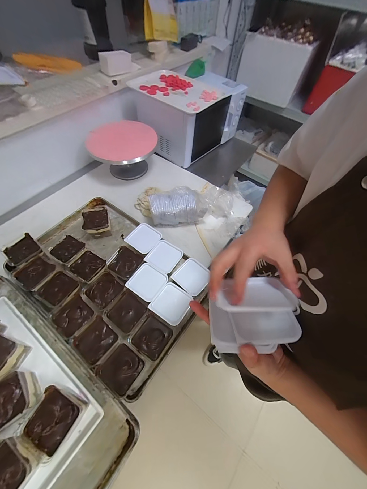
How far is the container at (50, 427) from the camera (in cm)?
38.6
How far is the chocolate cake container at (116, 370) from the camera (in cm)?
45.0
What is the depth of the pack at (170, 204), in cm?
71.9
